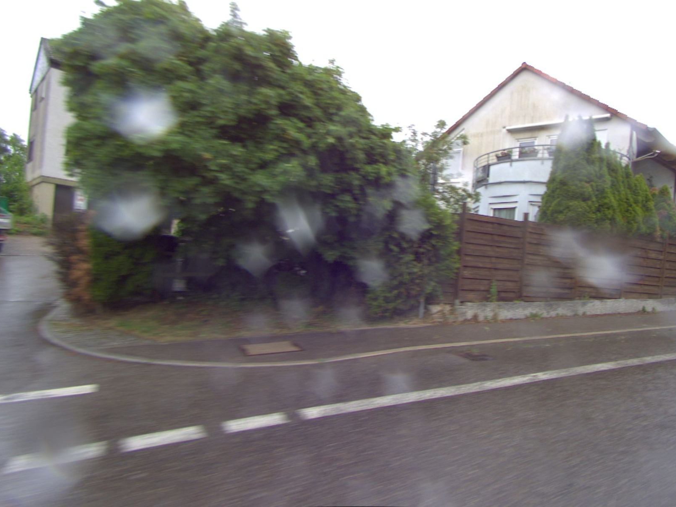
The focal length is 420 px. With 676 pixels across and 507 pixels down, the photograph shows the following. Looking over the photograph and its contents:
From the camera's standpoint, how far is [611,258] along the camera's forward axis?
1075cm

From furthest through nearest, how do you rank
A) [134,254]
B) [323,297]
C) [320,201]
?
[323,297]
[134,254]
[320,201]

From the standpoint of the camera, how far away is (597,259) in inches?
411

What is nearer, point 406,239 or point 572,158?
point 406,239

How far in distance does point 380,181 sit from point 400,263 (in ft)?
5.41

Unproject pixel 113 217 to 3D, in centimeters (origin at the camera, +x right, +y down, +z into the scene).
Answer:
(-362, -56, 694)

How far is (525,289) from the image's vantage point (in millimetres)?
9360

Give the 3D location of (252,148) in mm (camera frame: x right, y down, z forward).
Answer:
(-1198, -1425, 5939)

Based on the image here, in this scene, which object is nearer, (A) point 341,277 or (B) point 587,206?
(A) point 341,277

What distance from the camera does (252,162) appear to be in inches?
231

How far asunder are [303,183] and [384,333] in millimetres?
3192

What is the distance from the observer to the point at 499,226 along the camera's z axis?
29.4ft

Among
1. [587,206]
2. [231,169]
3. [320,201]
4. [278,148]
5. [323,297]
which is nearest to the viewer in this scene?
[231,169]

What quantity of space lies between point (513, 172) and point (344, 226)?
8494 millimetres

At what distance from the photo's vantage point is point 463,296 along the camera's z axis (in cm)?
858

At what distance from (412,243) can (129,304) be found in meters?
5.20

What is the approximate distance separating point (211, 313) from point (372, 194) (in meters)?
3.47

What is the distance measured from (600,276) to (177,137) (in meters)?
10.4

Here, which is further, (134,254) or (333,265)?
(333,265)

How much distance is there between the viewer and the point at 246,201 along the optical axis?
222 inches

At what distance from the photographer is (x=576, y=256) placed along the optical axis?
1012 centimetres

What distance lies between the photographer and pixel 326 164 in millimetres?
6575

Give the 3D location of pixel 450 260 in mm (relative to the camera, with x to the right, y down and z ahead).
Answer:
(2257, 127, 8237)
